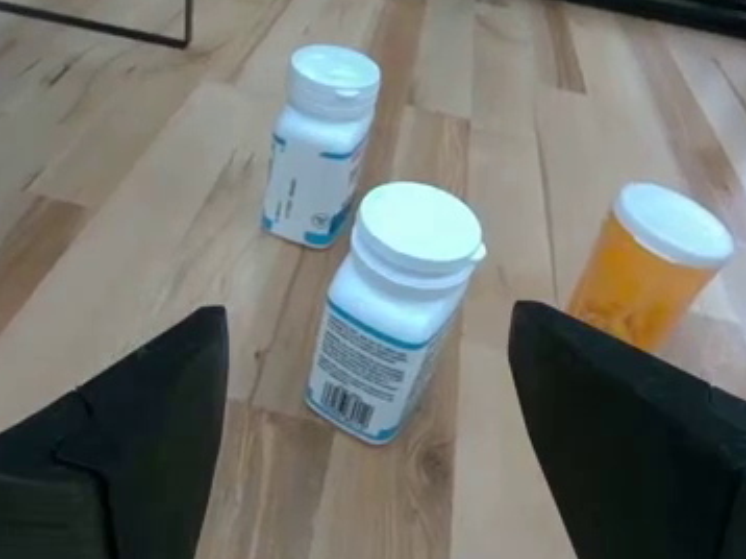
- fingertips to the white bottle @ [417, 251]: 0.092 metres
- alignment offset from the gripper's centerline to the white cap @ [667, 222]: right 0.126 metres and down 0.033 metres
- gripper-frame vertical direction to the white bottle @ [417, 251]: down
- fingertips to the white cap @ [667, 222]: 0.193 metres
